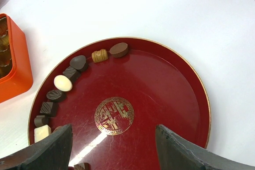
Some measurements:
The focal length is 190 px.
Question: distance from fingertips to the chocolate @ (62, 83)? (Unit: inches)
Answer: 9.5 inches

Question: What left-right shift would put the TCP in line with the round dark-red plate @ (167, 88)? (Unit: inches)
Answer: Right: 3.6 inches

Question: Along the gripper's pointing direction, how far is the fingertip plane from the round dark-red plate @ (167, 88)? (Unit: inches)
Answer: 6.0 inches

